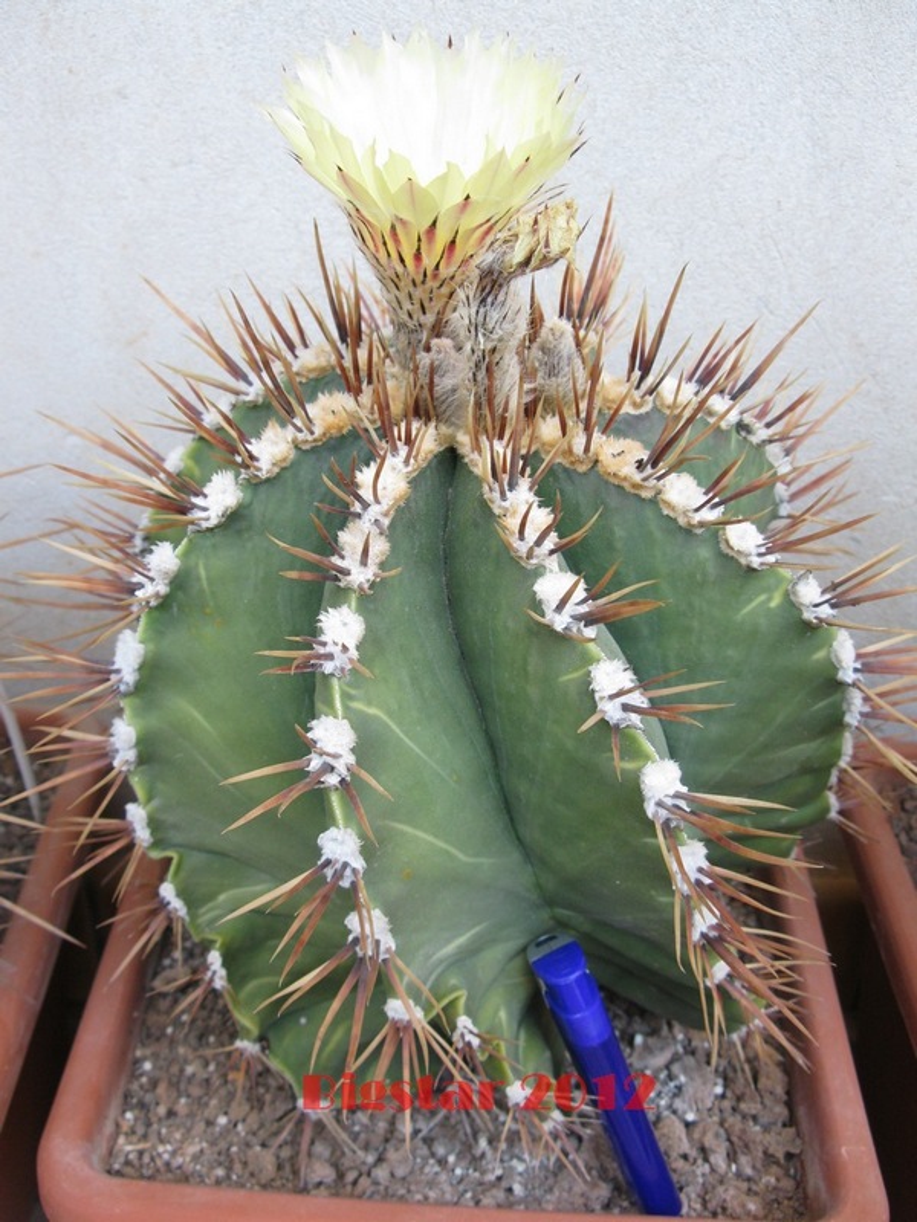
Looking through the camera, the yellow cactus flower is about 448 mm away.
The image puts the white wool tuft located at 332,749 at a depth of 444 mm.
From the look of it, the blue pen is 512 mm from the camera.
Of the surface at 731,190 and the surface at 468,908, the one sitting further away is the surface at 731,190.
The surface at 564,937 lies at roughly 521 mm from the camera.
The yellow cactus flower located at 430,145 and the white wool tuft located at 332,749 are 154 mm apart.
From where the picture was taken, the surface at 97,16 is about 628 mm away.
